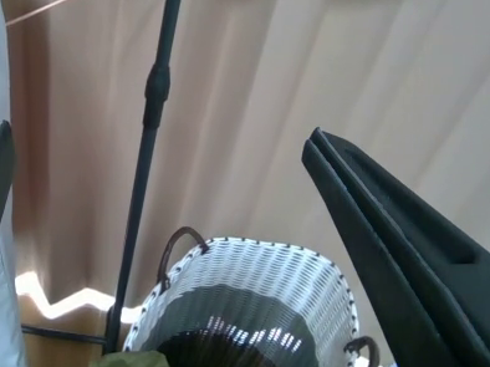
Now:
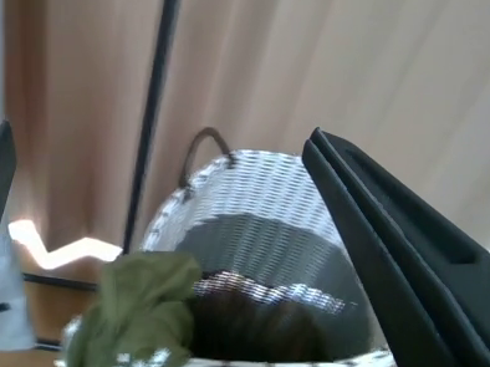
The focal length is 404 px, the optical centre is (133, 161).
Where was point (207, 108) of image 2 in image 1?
[187, 197]
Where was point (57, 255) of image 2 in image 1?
[59, 306]
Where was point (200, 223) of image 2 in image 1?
[181, 295]
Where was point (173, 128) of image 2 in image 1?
[159, 211]
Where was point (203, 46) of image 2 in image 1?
[182, 151]
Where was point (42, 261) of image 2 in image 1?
[45, 311]
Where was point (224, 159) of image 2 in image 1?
[199, 249]
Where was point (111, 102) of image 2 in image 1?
[105, 187]
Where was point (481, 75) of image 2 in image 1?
[419, 176]
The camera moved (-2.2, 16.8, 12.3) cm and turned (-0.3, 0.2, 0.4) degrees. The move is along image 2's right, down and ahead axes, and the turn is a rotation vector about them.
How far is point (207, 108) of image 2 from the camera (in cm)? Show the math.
Same point in image 1: (187, 197)
Lens distortion: small
Without the rotation = (187, 197) rotated by (0.3, -0.2, -0.4) degrees = (186, 194)
Disparity in y = 194 − 108 = 86 px
Pixels from centre = 194 − 161 = 33 px
Depth = (focal length × move down − pixels from centre × move ahead) / disparity = (404 × 16.8 − 33 × 12.3) / 86 = (6787.2 − 405.9) / 86 = 6381.3 / 86 = 74.2 cm
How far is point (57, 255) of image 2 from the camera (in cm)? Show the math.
Same point in image 1: (59, 306)
Lens distortion: small
Without the rotation = (59, 306) rotated by (0.3, -0.2, -0.4) degrees = (59, 304)
Disparity in y = 304 − 255 = 49 px
Pixels from centre = 304 − 161 = 143 px
Depth = (focal length × move down − pixels from centre × move ahead) / disparity = (404 × 16.8 − 143 × 12.3) / 49 = (6787.2 − 1758.9) / 49 = 5028.3 / 49 = 102.6 cm
